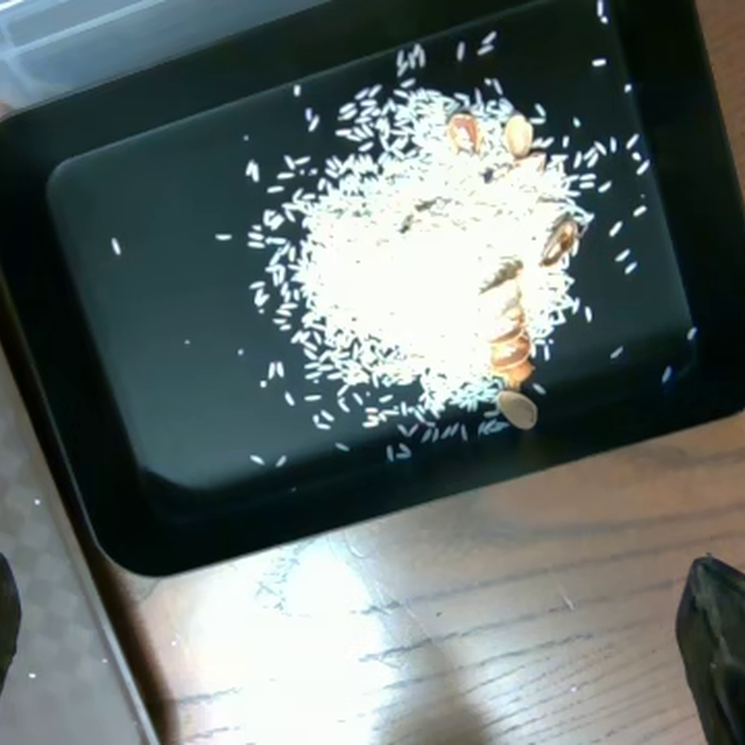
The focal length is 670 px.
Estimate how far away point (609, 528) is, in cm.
30.0
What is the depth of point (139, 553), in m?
0.28
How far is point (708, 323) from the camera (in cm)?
28.0
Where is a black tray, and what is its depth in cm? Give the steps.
Location: (108, 166)
Endpoints: (11, 356), (728, 153)
Span in pixels = √((728 - 11)² + (356 - 153)²) = 745 px
Physical span ≈ 30.4 cm
Distance = focal length · physical span / span in pixels = 670 · 30.4 / 745 = 27.3 cm
